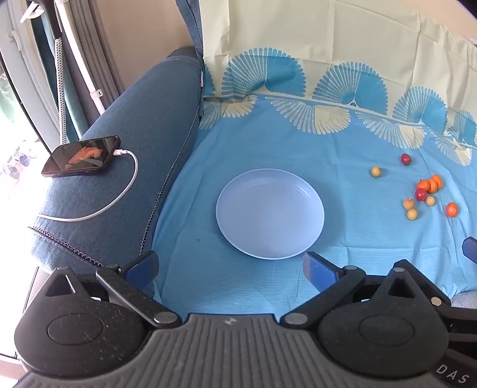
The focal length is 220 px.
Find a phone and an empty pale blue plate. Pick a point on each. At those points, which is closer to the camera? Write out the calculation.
Phone: at (80, 156), depth ≈ 29.0 cm
Empty pale blue plate: at (270, 213), depth ≈ 40.1 cm
Comparison: 29.0 < 40.1
Closer to the camera: phone
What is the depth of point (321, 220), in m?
0.365
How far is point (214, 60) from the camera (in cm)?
54.5
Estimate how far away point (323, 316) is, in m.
0.061
